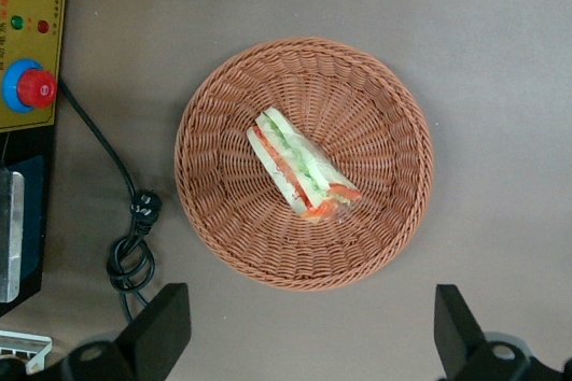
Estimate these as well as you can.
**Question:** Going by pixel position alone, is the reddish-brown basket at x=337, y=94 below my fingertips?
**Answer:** no

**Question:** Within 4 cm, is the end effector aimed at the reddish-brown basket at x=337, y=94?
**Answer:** no

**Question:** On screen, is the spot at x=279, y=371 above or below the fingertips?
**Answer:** below

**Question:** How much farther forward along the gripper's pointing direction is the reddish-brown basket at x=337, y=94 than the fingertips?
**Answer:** 34.8 cm

